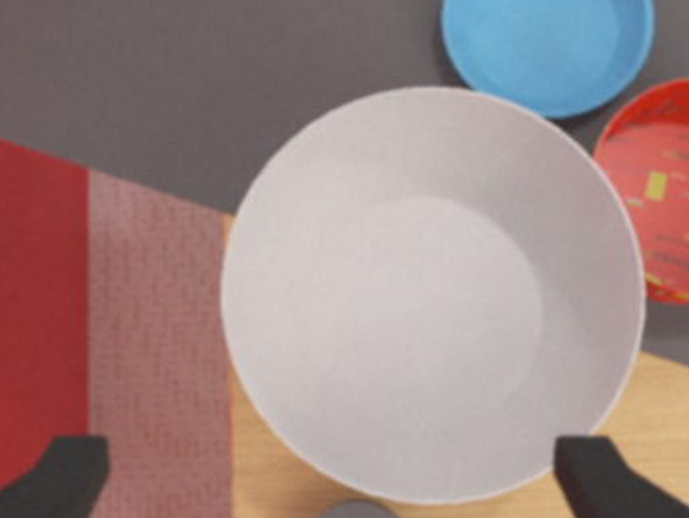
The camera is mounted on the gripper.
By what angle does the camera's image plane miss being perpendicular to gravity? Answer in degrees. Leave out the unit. 11
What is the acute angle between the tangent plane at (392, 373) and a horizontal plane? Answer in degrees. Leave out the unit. 0
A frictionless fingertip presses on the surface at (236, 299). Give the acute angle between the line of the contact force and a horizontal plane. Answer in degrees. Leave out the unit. 6
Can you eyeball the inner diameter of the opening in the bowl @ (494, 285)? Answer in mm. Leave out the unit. 166
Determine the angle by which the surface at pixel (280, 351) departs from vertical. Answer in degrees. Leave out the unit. 31
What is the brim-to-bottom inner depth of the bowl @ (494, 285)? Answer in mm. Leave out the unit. 75
